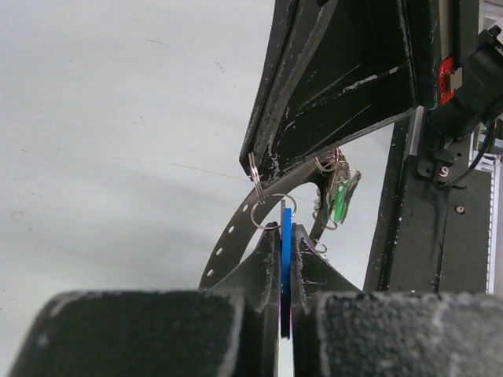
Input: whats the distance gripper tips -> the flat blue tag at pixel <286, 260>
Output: Right now, the flat blue tag at pixel <286, 260> is 48 millimetres from the gripper tips.
